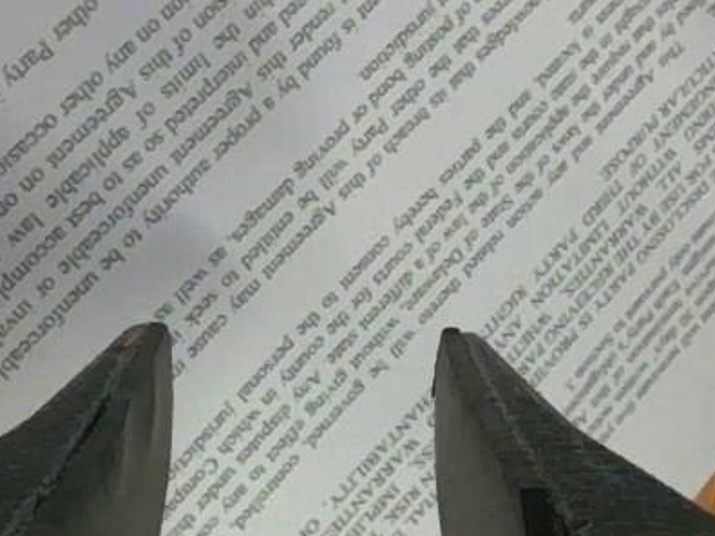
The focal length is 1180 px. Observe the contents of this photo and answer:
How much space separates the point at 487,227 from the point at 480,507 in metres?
0.11

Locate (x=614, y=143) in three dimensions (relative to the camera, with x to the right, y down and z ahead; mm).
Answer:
(48, -23, 222)

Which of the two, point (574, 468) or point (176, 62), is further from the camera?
point (176, 62)

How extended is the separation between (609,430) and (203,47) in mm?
124

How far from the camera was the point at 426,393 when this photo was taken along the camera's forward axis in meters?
0.21

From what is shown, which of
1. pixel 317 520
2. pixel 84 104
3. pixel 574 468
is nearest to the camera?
pixel 574 468

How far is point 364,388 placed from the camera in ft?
0.67

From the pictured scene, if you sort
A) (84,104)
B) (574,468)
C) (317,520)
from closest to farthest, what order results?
(574,468)
(84,104)
(317,520)

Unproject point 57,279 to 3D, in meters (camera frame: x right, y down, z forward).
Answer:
(-0.043, 0.002, 0.166)

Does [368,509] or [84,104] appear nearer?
[84,104]

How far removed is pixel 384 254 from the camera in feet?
0.65

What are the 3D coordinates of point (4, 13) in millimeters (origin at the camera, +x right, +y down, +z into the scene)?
(-47, -33, 151)

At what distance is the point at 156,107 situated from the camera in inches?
6.58

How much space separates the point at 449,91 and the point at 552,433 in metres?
0.10

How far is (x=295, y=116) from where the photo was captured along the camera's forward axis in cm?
18.1

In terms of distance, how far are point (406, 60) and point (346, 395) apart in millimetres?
58

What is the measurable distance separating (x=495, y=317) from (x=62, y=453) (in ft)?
0.42

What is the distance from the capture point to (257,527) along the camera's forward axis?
200 millimetres

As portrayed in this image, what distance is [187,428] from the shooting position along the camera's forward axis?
186 millimetres

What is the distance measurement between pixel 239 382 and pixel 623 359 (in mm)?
89

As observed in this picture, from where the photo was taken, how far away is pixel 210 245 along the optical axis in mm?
179

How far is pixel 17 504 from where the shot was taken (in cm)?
8.7
